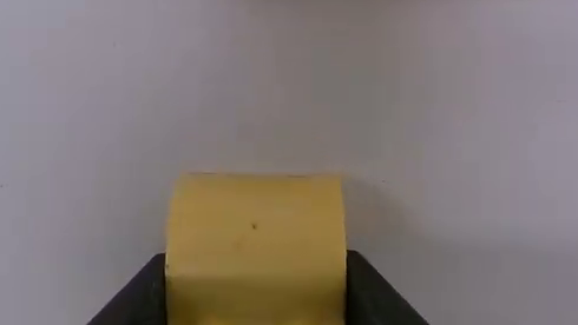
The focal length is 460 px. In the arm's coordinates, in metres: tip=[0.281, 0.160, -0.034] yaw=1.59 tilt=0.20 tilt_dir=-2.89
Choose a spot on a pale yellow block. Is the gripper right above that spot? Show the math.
Pale yellow block: pixel (256, 251)
Going straight down, the gripper lands at: (259, 278)
Offset right in the image ≈ -0.001 m
Offset up in the image ≈ 0.013 m
Image right, in the arm's axes = (cos(yaw), sin(yaw)) = (cos(1.59), sin(1.59)) = (-0.019, 1.000)
Image up, in the arm's axes = (-sin(yaw), cos(yaw)) = (-1.000, -0.019)
Move = offset right × image right + offset up × image up = -0.001 × (-0.019, 1.000) + 0.013 × (-1.000, -0.019) = (-0.013, -0.001) m
Target = tip + move = (0.281, 0.160) + (-0.013, -0.001) = (0.268, 0.159) m
Length of the move = √((-0.013)² + (-0.001)²) = 0.013 m
Lined up (within 0.02 m)? 0.013 < 0.02, so yes
